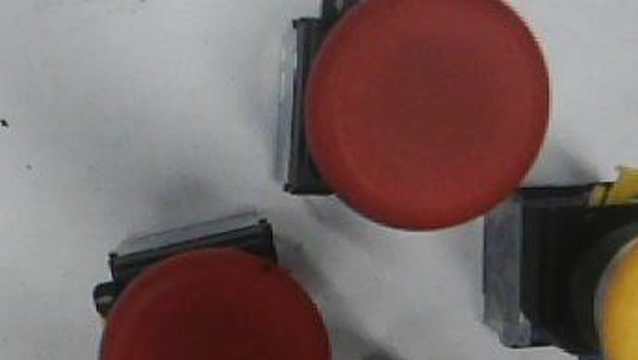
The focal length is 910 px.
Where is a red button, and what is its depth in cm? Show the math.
Position in the image: (427, 86)
Edges: (306, 104), (548, 104)
Span in the image = 548 - 306 = 242 px
True span ≈ 3.7 cm
Distance from the camera = focal length * true span / span in the image = 910 * 3.7 / 242 = 13.9 cm
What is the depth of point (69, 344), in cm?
22.2
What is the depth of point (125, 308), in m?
0.149
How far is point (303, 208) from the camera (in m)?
0.218
